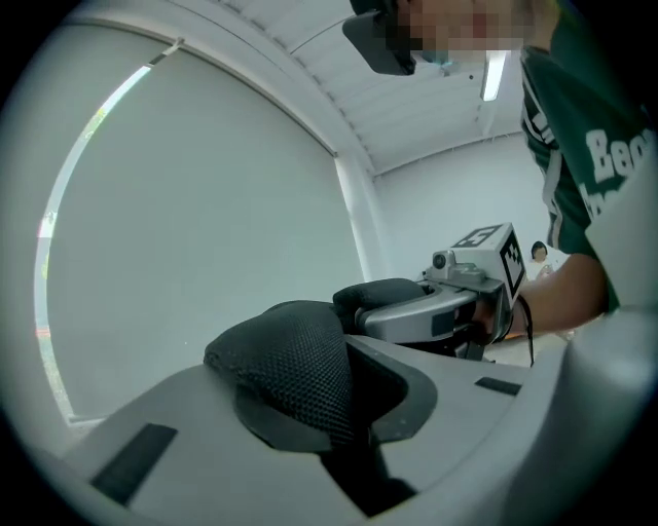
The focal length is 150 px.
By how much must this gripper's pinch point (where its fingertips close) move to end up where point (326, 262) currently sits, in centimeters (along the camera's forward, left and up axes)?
(104.5, 7.7, 2.2)

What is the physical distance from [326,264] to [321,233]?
0.816 feet

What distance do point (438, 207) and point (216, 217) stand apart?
3.16m

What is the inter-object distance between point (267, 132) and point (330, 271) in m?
1.17

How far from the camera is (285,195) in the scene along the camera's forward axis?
93.9cm

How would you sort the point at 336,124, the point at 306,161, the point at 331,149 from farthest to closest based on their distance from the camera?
the point at 331,149 → the point at 336,124 → the point at 306,161

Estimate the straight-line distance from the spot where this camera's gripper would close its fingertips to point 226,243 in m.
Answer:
0.64

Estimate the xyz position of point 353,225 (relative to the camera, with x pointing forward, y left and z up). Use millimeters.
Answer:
(1881, -216, 406)

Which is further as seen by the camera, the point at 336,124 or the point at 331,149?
the point at 331,149

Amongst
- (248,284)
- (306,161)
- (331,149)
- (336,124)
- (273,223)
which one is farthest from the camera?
(331,149)

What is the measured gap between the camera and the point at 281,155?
991 millimetres

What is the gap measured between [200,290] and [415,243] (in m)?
2.97

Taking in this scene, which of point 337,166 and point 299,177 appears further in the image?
point 337,166

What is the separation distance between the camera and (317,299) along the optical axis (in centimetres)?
95.1

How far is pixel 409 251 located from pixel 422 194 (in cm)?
112.2

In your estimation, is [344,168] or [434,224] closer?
[344,168]

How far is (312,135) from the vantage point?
155.3 centimetres

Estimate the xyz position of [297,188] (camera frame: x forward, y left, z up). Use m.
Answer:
(1.077, 0.283, 0.520)

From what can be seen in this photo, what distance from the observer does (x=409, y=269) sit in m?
2.69

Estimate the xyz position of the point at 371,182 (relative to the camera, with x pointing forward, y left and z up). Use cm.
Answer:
(272.7, -68.1, 144.3)

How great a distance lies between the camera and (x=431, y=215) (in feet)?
8.31

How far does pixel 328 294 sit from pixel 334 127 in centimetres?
200.8

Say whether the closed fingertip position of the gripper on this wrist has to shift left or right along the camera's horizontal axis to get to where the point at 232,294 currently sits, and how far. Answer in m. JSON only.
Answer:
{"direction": "left", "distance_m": 0.402}

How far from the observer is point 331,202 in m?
1.52

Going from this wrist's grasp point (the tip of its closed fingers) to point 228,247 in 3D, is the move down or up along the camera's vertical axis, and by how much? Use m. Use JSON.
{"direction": "up", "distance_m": 0.099}

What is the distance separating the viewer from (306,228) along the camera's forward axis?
1056 mm

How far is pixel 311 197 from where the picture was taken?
3.949ft
